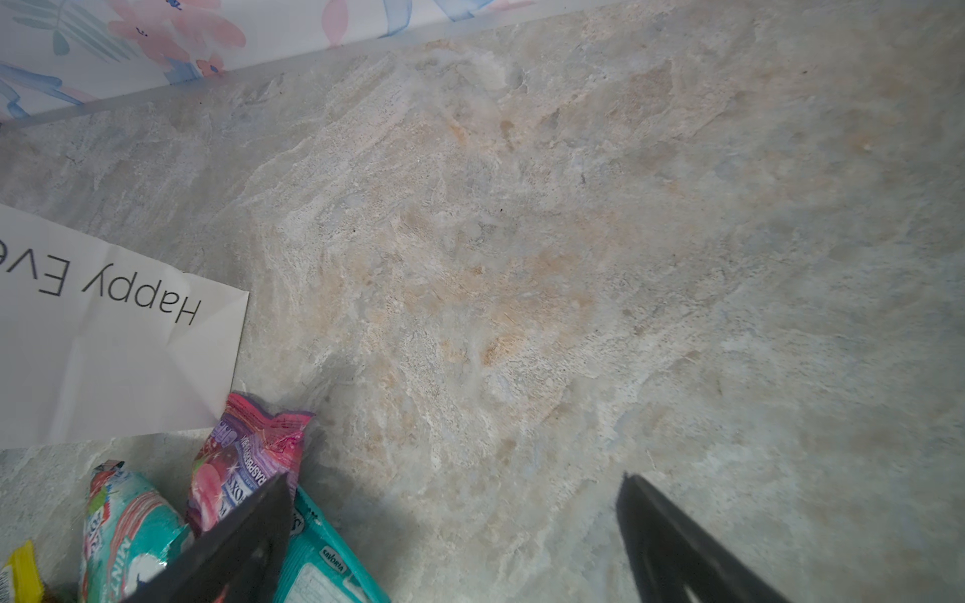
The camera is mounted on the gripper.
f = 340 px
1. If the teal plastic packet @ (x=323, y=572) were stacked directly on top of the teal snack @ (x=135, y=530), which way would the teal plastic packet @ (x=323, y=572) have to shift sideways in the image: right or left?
left
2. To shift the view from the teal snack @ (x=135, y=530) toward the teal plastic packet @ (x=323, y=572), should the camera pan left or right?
right
